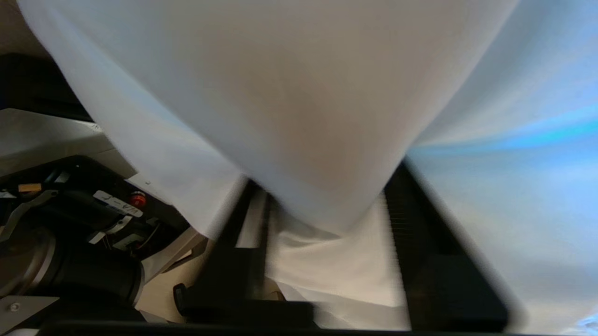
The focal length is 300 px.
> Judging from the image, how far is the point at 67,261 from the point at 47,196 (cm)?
14.0 cm.
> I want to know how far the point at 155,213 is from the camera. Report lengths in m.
0.565 m.
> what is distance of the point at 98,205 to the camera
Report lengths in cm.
54.0 cm.
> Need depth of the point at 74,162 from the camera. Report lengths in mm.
428 mm.
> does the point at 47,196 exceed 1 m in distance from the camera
Nope.
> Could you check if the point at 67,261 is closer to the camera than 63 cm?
Yep.
